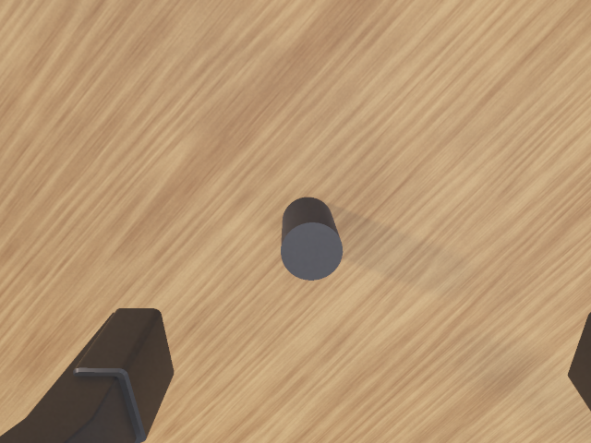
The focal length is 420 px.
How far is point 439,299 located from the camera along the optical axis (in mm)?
164

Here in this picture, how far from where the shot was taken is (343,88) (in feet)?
0.458

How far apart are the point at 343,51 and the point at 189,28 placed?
4.9 centimetres

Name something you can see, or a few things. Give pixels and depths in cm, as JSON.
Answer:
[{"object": "cap", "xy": [309, 240], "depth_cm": 12.3}]

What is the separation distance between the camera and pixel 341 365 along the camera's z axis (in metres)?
0.172

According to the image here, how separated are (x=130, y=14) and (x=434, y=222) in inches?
4.80

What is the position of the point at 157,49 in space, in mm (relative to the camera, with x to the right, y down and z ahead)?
(-43, -54, 136)

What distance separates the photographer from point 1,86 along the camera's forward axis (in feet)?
0.455

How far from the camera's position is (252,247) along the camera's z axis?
0.156 m

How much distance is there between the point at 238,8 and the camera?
0.435 feet

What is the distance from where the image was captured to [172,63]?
0.450 ft

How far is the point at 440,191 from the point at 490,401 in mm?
99

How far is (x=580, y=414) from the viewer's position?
18.2 centimetres

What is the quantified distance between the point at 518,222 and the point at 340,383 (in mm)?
96

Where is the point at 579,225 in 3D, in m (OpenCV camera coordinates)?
(0.109, 0.002, 0.155)
